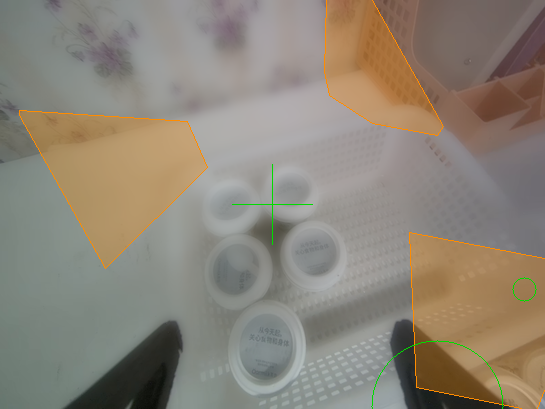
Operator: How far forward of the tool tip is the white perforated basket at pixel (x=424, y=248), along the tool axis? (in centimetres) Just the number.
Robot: 19.9
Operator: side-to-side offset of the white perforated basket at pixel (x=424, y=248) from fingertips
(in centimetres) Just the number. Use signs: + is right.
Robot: 19.5
